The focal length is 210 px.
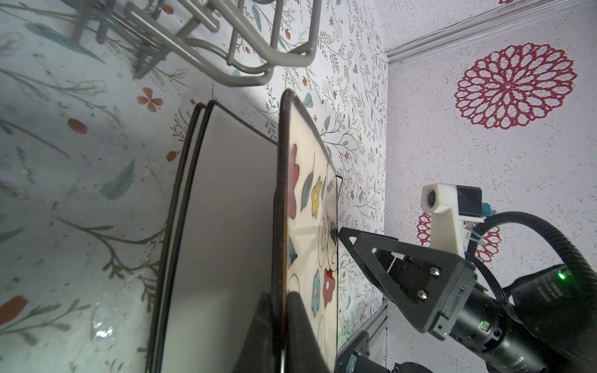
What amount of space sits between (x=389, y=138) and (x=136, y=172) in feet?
2.427

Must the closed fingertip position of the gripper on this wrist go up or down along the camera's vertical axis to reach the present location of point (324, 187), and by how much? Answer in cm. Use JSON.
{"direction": "up", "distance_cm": 4.9}

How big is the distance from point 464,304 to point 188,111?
11.72 inches

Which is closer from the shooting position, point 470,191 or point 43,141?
point 43,141

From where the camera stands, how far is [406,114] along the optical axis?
677 millimetres

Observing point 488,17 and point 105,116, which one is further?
point 488,17

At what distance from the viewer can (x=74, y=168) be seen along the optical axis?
0.111 metres

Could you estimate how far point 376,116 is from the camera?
1.842 feet

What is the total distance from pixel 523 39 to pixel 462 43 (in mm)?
122

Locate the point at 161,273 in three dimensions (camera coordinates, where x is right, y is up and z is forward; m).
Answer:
(-0.080, -0.056, 0.141)

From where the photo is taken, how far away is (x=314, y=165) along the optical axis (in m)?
0.141

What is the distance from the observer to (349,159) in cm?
40.9

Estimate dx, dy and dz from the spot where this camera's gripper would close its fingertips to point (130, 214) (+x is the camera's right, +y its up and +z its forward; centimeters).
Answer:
(-9.3, 3.4, 3.6)

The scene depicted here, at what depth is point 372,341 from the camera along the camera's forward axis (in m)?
0.507

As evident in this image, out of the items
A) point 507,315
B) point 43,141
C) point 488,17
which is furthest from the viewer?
point 488,17

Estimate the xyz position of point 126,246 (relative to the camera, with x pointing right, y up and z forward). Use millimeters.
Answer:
(-94, -36, 128)

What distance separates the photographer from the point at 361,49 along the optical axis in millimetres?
474

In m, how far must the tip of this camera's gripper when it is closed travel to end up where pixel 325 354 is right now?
0.134

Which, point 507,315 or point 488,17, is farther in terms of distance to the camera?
point 488,17

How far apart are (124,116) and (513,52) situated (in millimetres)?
853

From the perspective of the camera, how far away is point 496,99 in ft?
1.796

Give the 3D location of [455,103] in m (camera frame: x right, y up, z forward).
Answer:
(0.505, 0.218, 0.600)

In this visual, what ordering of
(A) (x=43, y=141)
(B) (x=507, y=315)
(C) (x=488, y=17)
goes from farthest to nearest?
(C) (x=488, y=17)
(B) (x=507, y=315)
(A) (x=43, y=141)

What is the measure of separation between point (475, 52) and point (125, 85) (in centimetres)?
84.3

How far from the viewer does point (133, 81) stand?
0.434ft

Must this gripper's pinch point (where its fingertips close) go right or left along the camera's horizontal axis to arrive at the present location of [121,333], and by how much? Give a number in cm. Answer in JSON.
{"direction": "left", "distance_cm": 9.5}

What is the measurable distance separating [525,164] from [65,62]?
79.8cm
